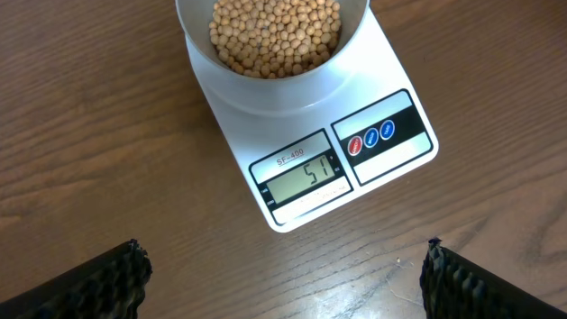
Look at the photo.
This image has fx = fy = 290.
Camera-to-spot at pixel (434, 253) range? Give it in inches.
Answer:
4 in
What distance is the spot at pixel (357, 207) from the camera at? Give it in inches.
Answer:
10 in
Distance, the spot at pixel (85, 131) to the spot at pixel (196, 200)? Give it in inches.
Answer:
5 in
What's the length of the vector from the spot at pixel (434, 253) to the spot at pixel (357, 207)? Give it in inches.
Answer:
6 in
Tell me how far into the scene the spot at pixel (263, 181) sits, measured from the camera. Give it in inches.
Answer:
9 in
